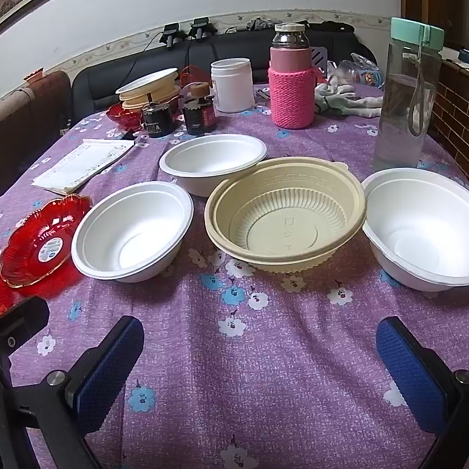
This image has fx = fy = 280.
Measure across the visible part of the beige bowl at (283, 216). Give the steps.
True span ≈ 13.7 cm
Opposite edges: (205, 215), (364, 215)
Span in the image = 364 − 205 = 159 px
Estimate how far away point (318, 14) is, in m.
1.258
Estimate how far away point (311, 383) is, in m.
0.173
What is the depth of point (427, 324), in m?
0.194
